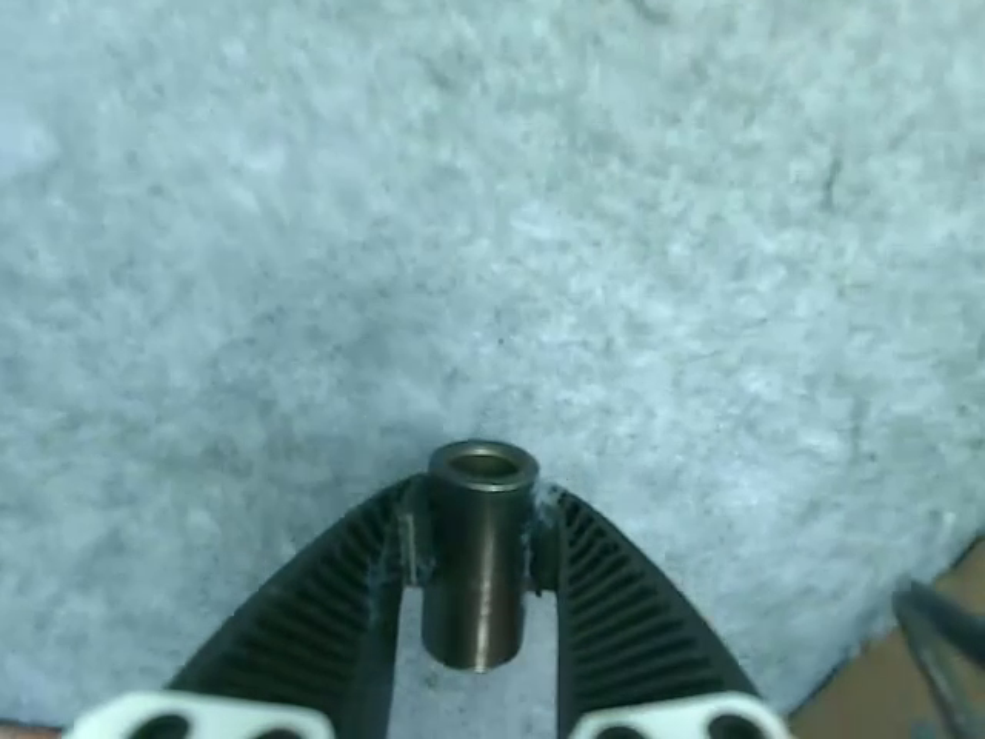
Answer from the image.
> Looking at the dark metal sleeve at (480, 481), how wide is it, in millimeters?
16 mm
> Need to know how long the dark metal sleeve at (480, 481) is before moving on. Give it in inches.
1.6 in
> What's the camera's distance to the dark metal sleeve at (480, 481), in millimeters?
112 mm
